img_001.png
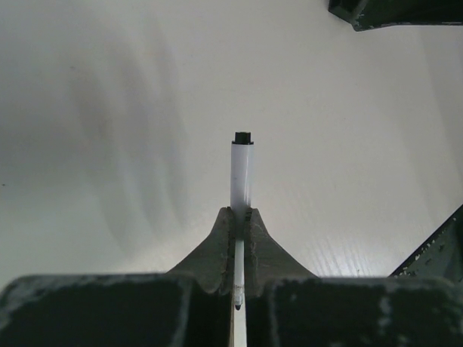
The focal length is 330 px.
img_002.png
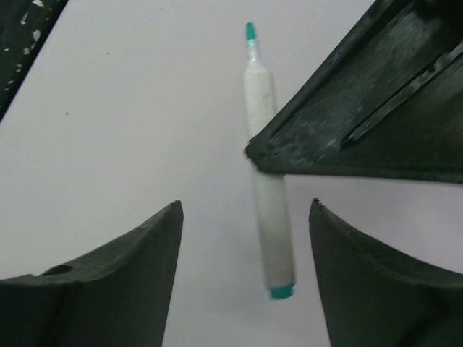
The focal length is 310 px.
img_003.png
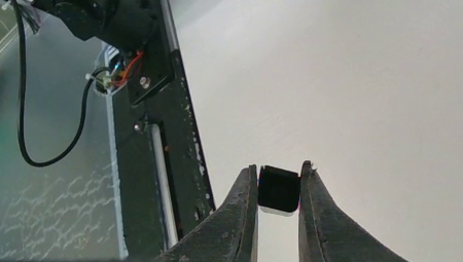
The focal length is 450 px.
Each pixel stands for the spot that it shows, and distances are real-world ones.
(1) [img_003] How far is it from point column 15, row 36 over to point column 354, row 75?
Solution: Roughly 30.2 inches.
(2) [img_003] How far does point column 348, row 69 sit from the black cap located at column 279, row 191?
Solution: Roughly 10.4 inches.
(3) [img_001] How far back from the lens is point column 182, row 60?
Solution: About 7.1 inches from the camera.
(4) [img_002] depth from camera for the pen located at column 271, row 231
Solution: About 4.9 inches.
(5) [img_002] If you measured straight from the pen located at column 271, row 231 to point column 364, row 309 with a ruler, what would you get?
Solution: 2.0 inches
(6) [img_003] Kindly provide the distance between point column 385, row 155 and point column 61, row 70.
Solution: I'd say 22.2 inches.
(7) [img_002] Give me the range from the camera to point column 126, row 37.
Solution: 8.0 inches.
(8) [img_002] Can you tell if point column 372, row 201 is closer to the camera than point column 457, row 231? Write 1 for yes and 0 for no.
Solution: 1
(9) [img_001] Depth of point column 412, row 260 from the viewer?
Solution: Looks like 11.1 inches.
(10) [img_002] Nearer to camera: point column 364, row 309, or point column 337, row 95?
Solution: The closer one is point column 364, row 309.
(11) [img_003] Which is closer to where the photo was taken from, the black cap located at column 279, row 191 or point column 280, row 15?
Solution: The black cap located at column 279, row 191 sits closer.
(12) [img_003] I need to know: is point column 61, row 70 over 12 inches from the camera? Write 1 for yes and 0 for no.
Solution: 1
